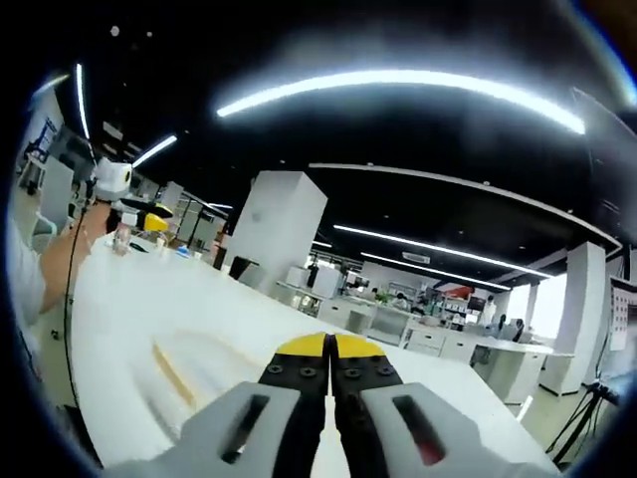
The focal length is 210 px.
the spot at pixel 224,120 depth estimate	2.65 meters.
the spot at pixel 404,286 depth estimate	4.90 meters.
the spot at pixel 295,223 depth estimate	3.50 meters.
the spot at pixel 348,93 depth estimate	1.81 meters.
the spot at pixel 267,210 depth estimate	3.44 meters.
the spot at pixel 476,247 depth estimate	3.82 meters.
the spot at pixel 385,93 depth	1.67 meters.
